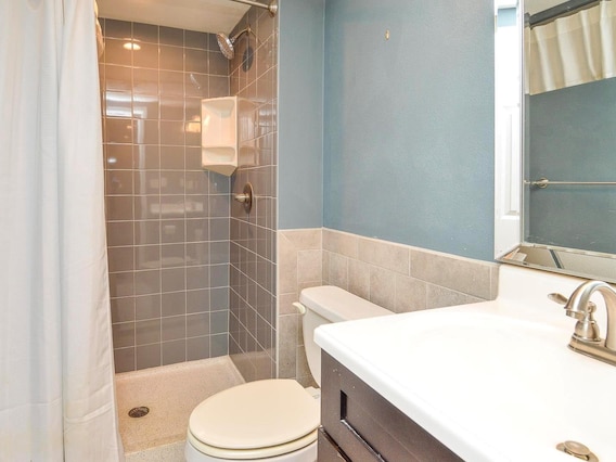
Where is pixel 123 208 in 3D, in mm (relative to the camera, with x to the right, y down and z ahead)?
(-1113, -134, 2339)

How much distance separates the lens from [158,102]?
7.78ft

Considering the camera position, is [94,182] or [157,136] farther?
[157,136]

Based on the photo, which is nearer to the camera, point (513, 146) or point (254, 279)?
point (513, 146)

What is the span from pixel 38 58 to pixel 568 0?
4.82 ft

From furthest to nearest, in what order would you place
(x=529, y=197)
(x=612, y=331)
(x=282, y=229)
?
(x=282, y=229)
(x=529, y=197)
(x=612, y=331)

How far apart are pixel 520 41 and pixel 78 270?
55.3 inches

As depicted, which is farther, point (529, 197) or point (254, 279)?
point (254, 279)

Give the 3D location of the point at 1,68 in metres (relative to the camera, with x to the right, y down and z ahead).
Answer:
(-0.92, -0.49, 1.16)

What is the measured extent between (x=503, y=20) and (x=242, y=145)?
153 centimetres

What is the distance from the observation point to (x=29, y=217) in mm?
1230

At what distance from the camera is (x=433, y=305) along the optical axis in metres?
1.17

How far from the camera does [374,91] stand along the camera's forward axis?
1.44 m

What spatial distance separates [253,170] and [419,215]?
3.56 ft

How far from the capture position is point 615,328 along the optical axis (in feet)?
2.24

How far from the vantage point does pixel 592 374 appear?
652 mm

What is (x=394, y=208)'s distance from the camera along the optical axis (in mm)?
1351

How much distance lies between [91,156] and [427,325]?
115 cm

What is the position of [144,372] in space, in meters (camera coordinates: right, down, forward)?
(-1.01, 0.88, 2.42)

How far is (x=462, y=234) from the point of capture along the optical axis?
3.57 feet

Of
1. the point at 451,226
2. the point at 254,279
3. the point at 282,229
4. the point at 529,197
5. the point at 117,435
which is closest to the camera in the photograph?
the point at 529,197

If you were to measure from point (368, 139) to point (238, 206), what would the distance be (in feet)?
3.76

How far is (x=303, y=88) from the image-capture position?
5.82 feet
